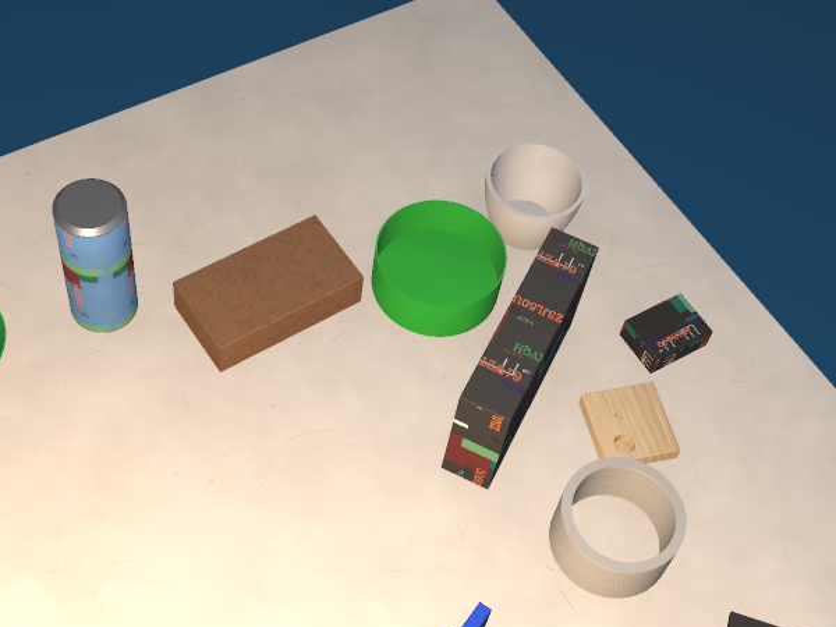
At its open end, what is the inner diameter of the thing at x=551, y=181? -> approx. 0.08 m
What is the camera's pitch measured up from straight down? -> approx. 34°
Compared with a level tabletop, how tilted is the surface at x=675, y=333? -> approx. 0°
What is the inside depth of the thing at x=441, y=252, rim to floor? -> approx. 0.04 m
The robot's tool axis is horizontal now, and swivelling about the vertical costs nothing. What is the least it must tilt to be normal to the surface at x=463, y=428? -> approx. 0°
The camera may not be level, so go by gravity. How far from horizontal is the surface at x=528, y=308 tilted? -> approx. 0°
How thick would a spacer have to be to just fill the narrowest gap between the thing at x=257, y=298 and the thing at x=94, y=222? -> approx. 0.03 m
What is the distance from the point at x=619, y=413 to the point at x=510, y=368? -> approx. 0.14 m
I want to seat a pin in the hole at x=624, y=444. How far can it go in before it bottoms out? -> approx. 0.01 m
